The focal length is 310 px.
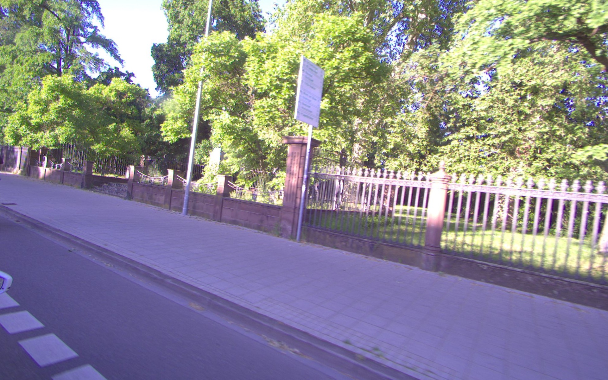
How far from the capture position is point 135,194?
1376 centimetres

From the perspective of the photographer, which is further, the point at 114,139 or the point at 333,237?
the point at 114,139

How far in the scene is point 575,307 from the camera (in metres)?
5.18

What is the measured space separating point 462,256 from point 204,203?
831cm

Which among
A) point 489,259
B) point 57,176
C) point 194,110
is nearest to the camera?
point 489,259

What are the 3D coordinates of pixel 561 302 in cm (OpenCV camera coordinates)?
(442, 173, 538)

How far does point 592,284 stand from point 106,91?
2422 cm

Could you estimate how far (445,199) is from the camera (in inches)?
261

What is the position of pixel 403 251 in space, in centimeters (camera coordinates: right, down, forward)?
(223, 115, 710)

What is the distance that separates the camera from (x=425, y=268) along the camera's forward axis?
21.8 feet

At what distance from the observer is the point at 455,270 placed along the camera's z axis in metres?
6.47

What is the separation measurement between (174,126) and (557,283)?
11.6 metres

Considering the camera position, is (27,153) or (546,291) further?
(27,153)

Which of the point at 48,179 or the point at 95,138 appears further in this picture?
the point at 95,138

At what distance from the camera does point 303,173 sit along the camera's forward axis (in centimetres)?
870

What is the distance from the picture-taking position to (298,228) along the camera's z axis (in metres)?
8.62

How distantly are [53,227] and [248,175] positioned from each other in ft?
34.3

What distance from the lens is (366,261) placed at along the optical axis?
23.0 ft

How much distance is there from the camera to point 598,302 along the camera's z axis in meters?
5.25

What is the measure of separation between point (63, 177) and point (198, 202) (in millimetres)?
12550

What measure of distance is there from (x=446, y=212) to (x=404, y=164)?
50.6 ft

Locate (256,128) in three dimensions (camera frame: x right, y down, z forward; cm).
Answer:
(-156, -214, 999)

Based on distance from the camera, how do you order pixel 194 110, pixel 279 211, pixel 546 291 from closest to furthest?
pixel 546 291 → pixel 279 211 → pixel 194 110
